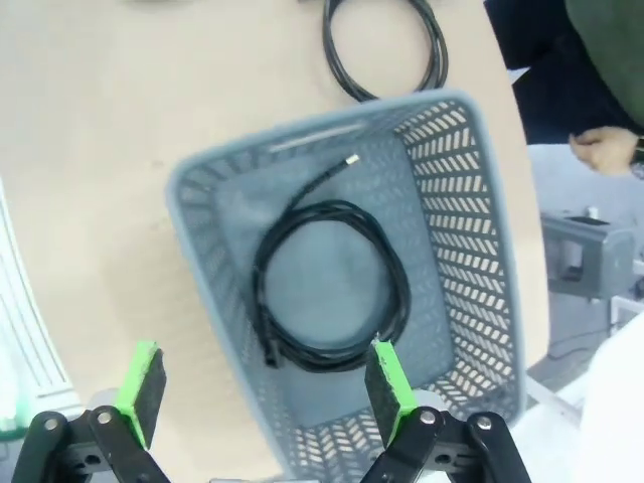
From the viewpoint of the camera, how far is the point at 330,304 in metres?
0.36

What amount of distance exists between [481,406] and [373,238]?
0.20 meters

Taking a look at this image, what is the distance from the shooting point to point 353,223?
13.63 inches

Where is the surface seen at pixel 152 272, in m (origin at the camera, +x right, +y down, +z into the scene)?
(-0.164, 0.020, 0.328)

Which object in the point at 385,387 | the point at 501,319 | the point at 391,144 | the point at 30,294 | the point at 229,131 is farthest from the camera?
the point at 30,294

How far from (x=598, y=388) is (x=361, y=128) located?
0.62m

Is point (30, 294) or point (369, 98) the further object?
point (30, 294)

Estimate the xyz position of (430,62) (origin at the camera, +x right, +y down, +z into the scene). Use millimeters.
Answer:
(116, -203, 348)

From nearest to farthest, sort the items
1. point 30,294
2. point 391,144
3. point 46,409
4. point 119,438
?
point 119,438, point 391,144, point 30,294, point 46,409

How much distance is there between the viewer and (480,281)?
12.05 inches

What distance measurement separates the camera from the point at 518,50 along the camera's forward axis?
2.004 feet

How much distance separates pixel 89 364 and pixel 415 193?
39.0 cm

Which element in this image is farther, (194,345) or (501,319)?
(194,345)

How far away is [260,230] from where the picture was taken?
0.34 m

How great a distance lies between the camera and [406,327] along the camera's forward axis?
385 millimetres

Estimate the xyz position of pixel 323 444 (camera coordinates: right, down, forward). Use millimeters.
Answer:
(1, 203, 350)

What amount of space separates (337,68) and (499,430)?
328 mm

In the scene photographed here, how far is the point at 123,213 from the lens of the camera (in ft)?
1.03

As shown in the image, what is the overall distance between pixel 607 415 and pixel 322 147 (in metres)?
0.71

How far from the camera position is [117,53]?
287 mm

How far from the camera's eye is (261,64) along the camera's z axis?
12.64 inches

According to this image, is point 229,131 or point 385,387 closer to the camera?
point 385,387

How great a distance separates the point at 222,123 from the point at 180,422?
1.037 feet
